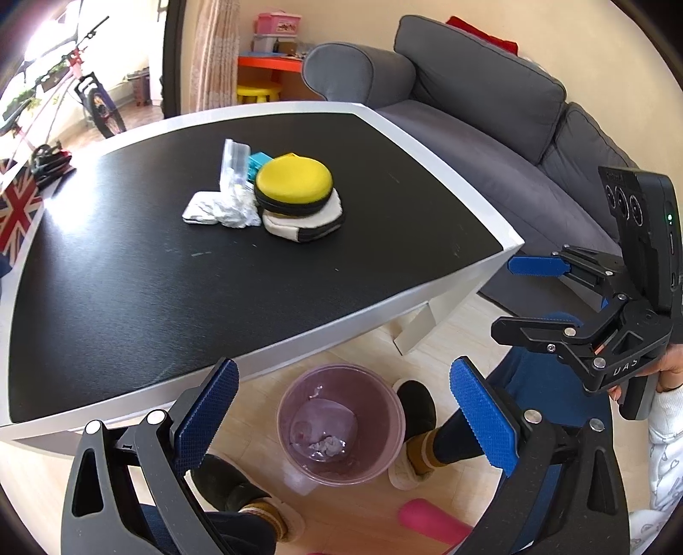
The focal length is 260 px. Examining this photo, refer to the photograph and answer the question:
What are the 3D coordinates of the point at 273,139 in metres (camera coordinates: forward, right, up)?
(0.356, -0.113, 0.238)

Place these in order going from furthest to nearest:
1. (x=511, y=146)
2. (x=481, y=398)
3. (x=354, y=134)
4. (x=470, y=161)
(x=511, y=146) > (x=470, y=161) > (x=354, y=134) > (x=481, y=398)

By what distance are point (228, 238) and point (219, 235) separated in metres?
0.01

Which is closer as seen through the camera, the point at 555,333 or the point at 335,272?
the point at 555,333

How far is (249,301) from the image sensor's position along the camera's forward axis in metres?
0.20

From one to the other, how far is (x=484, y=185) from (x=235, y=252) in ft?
2.08

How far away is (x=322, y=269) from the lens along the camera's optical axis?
229 millimetres

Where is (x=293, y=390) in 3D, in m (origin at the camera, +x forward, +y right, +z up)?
(0.398, -0.083, -0.162)

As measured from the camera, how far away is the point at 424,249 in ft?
0.90

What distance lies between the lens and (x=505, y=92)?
0.68 m

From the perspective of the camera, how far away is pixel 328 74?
55.5 cm

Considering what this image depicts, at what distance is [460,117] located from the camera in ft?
2.85

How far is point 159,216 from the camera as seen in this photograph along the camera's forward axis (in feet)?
0.73

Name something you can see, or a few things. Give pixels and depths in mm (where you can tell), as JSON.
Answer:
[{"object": "yellow round case", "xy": [295, 183], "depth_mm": 220}, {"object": "crumpled white tissue", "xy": [222, 209], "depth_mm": 206}, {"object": "grey sofa", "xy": [490, 119], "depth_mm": 806}, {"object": "clear plastic box", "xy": [232, 164]}, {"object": "translucent pink trash bin", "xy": [341, 420], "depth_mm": 553}]

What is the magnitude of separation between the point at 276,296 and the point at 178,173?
0.777 ft

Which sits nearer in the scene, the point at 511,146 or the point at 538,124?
the point at 538,124

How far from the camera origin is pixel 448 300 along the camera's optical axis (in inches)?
19.38

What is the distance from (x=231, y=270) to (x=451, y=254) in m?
0.23
